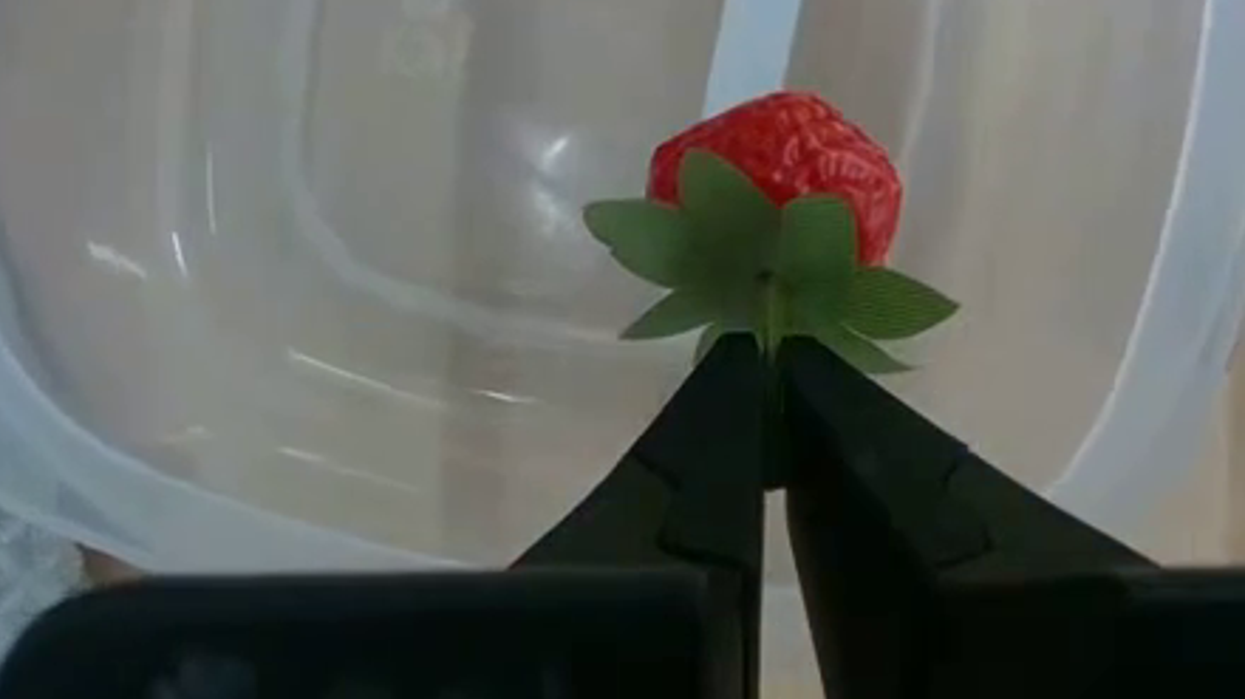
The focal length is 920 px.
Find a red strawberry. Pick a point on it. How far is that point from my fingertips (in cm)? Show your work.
Where the fingertips would meet: at (790, 377), depth ≈ 10.9 cm
Red strawberry: at (779, 162), depth ≈ 11.9 cm
Forward = object depth - fingertip depth = 11.9 - 10.9 = 1.0 cm
Right of the fingertips ≈ 0.0 cm
Down from the fingertips ≈ -2.6 cm
Straight-line distance = √(forward² + right² + down²) = √(1.0² + 0.0² + (-2.6)²) = 2.8 cm
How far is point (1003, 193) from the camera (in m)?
0.156
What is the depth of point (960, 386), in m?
0.155
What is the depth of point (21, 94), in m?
0.155
